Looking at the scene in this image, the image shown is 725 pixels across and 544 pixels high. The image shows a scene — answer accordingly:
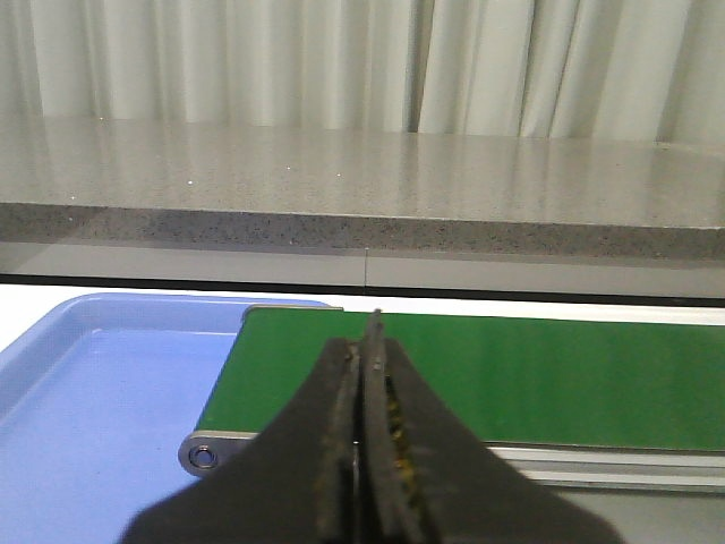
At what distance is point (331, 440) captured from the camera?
3.02 inches

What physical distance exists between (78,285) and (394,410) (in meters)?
0.636

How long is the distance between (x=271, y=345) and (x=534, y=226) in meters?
0.339

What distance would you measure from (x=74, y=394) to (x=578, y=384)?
1.214 feet

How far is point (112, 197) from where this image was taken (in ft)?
2.040

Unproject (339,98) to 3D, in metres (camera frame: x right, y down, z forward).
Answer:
(-0.050, -0.310, 1.159)

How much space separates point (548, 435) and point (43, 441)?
33.1cm

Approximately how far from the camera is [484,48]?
3.707ft

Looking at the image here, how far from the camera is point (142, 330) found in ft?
1.738

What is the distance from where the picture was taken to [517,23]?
1103mm

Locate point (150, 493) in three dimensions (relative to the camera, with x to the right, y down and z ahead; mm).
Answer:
(-131, 151, 344)

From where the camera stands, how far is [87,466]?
0.363 meters

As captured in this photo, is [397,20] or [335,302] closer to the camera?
[335,302]

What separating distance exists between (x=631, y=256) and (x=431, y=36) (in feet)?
2.286

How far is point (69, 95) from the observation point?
3.753ft

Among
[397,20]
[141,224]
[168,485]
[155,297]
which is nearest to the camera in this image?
[168,485]

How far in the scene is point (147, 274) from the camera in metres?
0.631

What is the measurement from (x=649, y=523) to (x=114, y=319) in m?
0.460

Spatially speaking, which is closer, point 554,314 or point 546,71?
point 554,314

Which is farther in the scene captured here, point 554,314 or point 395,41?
point 395,41

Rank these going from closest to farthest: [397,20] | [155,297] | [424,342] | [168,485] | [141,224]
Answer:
[168,485]
[424,342]
[155,297]
[141,224]
[397,20]

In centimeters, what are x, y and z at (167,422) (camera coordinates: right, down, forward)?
(-14.3, 12.7, 40.7)

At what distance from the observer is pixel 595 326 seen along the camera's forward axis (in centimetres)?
43.3
